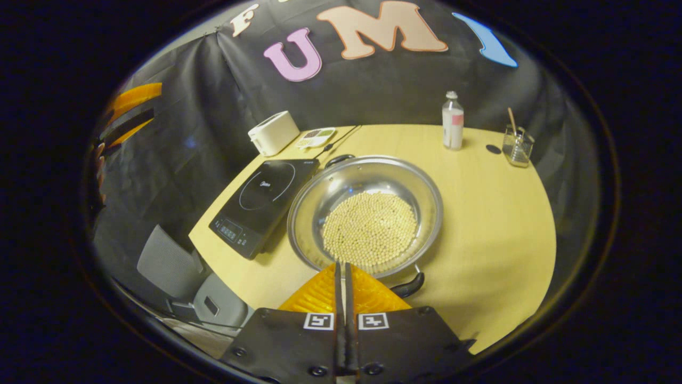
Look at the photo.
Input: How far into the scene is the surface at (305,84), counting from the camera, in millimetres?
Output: 539 millimetres
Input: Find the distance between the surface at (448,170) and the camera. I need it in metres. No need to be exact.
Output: 0.35 metres
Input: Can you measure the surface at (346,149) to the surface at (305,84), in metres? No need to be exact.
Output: 0.38 metres
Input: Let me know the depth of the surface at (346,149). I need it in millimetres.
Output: 531 millimetres
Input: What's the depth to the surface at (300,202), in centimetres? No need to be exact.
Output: 30 centimetres
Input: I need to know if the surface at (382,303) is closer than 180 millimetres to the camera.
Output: yes
